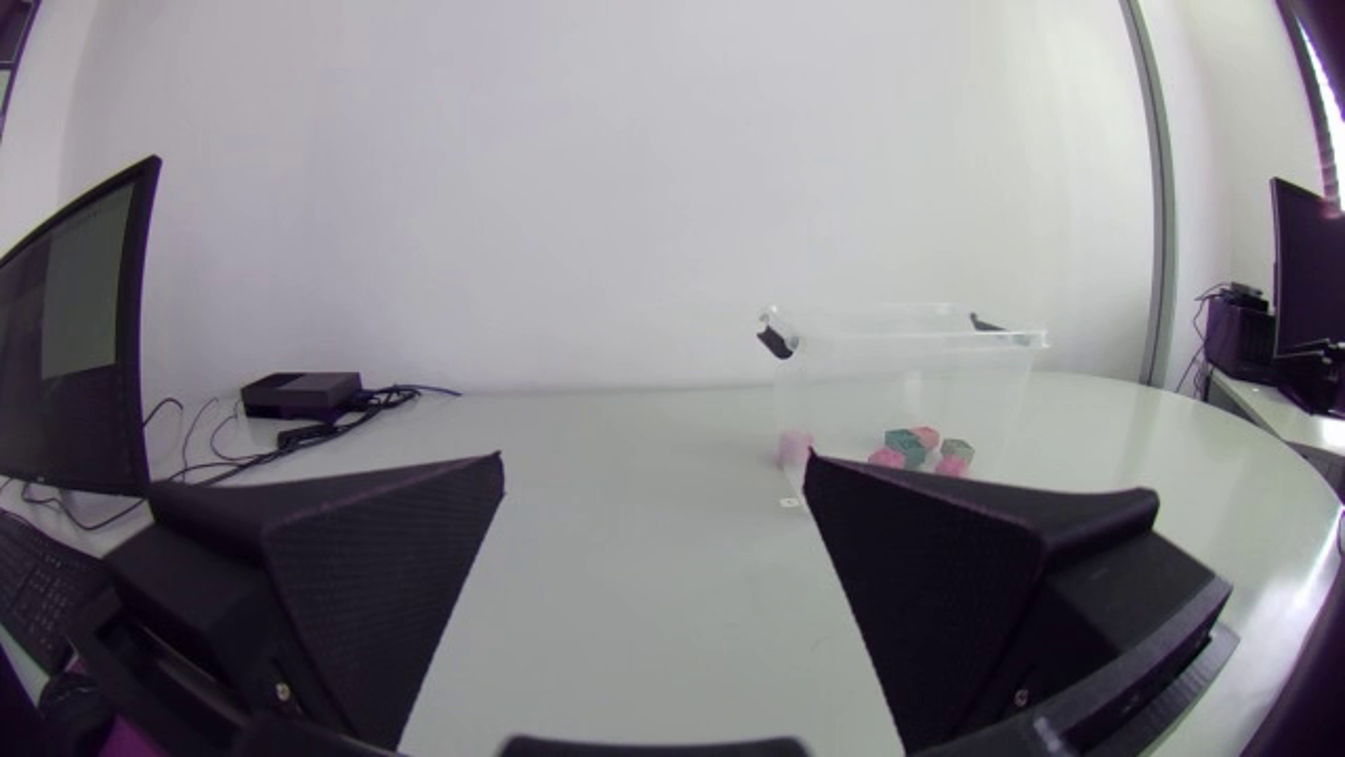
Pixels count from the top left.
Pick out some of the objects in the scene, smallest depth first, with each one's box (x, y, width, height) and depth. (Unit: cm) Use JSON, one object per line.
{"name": "clear plastic bin", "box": [759, 303, 288, 189], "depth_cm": 37.6}
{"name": "green block", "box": [885, 429, 40, 32], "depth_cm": 40.7}

